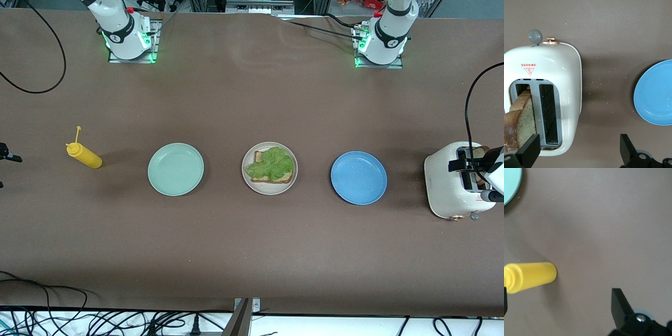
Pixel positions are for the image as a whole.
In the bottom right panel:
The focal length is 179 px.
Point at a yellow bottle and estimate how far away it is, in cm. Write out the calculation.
Pixel: (528, 277)
Edge pixels: (518, 263), (526, 289)
Size in the image = √((526 − 518)² + (289 − 263)²) = 27 px
Physical size ≈ 4.8 cm
Distance = focal length × physical size / size in the image = 179 × 4.8 / 27 = 31.8 cm
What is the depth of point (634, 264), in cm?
35.6
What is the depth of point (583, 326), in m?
0.371
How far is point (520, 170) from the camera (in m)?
0.464
